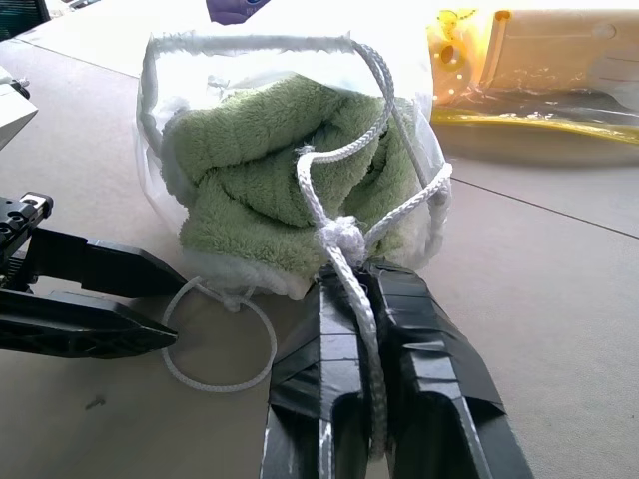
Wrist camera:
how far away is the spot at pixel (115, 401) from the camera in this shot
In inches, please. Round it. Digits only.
7
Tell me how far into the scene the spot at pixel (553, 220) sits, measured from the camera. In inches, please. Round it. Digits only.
9
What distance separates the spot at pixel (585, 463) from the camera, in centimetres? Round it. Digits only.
14
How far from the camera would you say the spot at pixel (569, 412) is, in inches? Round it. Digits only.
6
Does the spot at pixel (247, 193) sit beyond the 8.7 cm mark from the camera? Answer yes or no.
Yes
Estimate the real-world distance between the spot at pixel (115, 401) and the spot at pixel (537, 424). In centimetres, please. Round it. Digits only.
18
